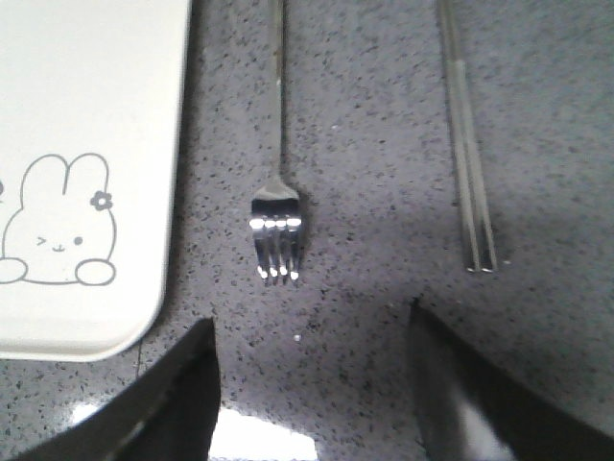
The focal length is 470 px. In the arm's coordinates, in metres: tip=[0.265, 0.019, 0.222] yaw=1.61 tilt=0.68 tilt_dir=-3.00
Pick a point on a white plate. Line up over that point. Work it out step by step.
White plate: at (92, 67)
Going straight down, the gripper lands at: (335, 361)
Gap right in the image ≈ -0.133 m
Gap up in the image ≈ 0.163 m
Image right, in the arm's axes = (cos(yaw), sin(yaw)) = (cos(1.61), sin(1.61)) = (-0.039, 0.999)
Image up, in the arm's axes = (-sin(yaw), cos(yaw)) = (-0.999, -0.039)
Move = gap right × image right + gap up × image up = -0.133 × (-0.039, 0.999) + 0.163 × (-0.999, -0.039) = (-0.158, -0.139) m
Goal = tip + move = (0.265, 0.019) + (-0.158, -0.139) = (0.107, -0.120) m
Distance to move = √((-0.158)² + (-0.139)²) = 0.210 m
Already lined up (within 0.02 m)? 0.210 ≥ 0.02, so no
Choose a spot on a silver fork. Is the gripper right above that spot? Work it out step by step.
Silver fork: at (275, 221)
Going straight down, the gripper lands at: (335, 361)
Gap right in the image ≈ -0.025 m
Gap up in the image ≈ 0.065 m
Image right, in the arm's axes = (cos(yaw), sin(yaw)) = (cos(1.61), sin(1.61)) = (-0.039, 0.999)
Image up, in the arm's axes = (-sin(yaw), cos(yaw)) = (-0.999, -0.039)
Move = gap right × image right + gap up × image up = -0.025 × (-0.039, 0.999) + 0.065 × (-0.999, -0.039) = (-0.064, -0.028) m
Goal = tip + move = (0.265, 0.019) + (-0.064, -0.028) = (0.201, -0.009) m
Distance to move = √((-0.064)² + (-0.028)²) = 0.070 m
Lined up (within 0.02 m)? 0.070 ≥ 0.02, so no
